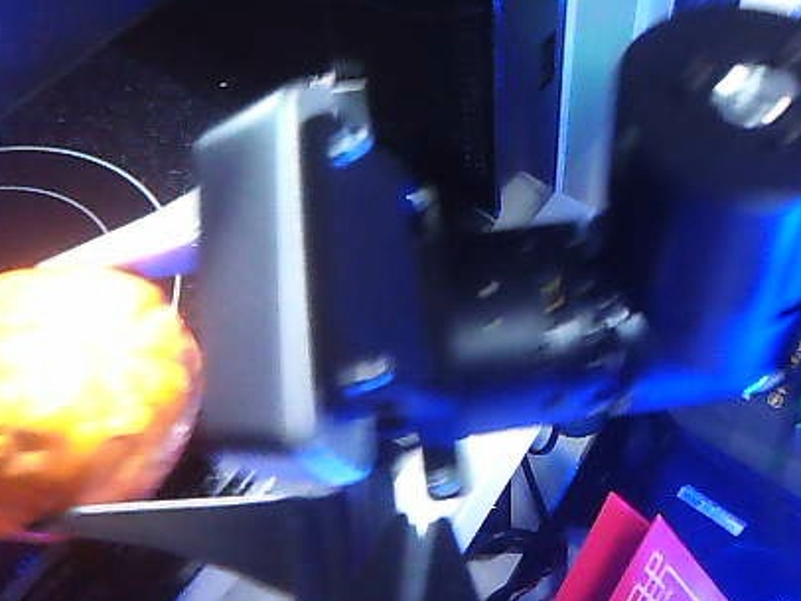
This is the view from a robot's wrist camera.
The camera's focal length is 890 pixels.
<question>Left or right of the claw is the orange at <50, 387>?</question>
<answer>Left.</answer>
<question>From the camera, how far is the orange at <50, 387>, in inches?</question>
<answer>Approximately 8.7 inches.</answer>
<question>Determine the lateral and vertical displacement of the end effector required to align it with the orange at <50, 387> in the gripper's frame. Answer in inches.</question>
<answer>4.1 inches left and 3.0 inches down.</answer>
